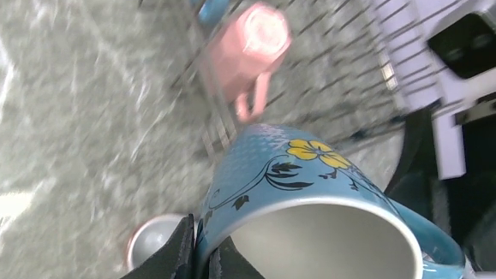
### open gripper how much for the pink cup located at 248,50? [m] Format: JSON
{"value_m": 0.081}

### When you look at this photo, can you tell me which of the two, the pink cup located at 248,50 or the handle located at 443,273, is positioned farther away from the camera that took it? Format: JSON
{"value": "pink cup"}

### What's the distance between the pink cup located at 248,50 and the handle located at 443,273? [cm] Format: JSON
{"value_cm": 28.1}

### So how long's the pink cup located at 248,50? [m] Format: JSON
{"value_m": 0.121}

